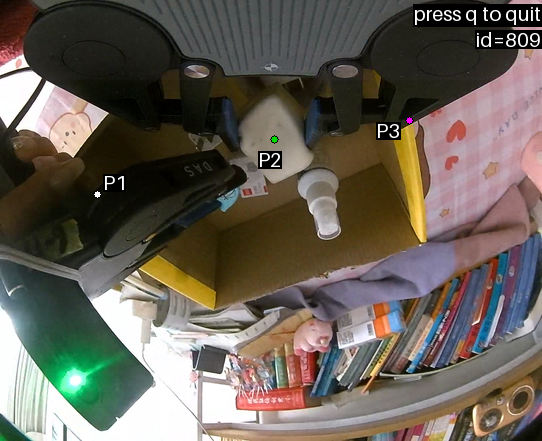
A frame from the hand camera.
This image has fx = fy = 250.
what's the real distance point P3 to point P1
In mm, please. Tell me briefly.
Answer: distance from point P3 to point P1 is roughly 124 millimeters
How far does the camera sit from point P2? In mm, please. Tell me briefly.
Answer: Measured from the camera, point P2 is 141 millimeters away.
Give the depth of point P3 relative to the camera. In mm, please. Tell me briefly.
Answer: The camera sees point P3 at a depth of 82 millimeters.
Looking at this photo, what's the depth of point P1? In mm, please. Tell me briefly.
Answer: Point P1 sits 84 millimeters from the camera.
